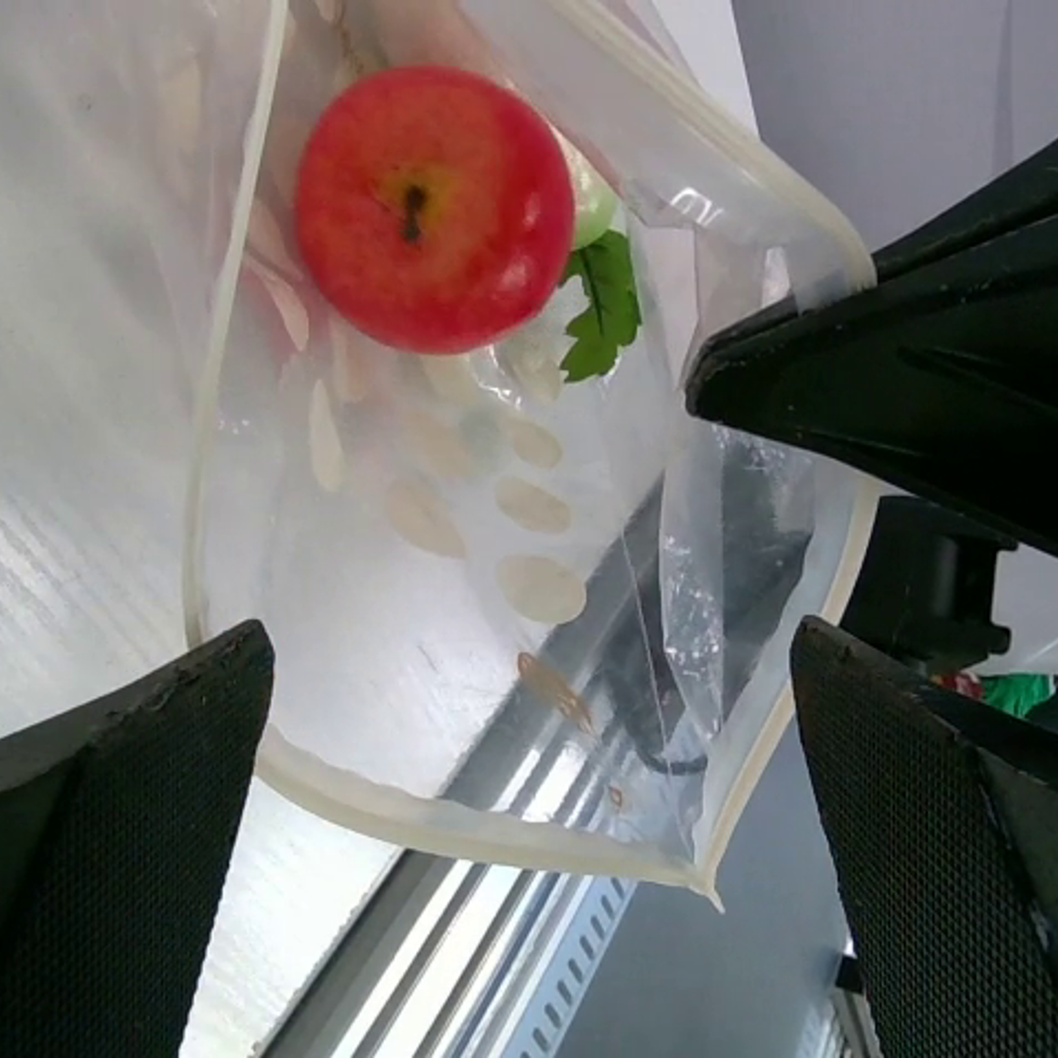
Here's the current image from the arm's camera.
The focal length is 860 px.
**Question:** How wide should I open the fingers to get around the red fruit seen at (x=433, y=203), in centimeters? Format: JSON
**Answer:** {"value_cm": 8.0}

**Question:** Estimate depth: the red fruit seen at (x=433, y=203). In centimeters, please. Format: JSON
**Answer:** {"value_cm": 23.8}

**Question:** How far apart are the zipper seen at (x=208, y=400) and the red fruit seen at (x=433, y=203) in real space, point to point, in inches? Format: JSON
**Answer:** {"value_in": 3.3}

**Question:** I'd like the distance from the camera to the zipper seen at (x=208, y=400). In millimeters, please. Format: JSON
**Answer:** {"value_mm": 241}

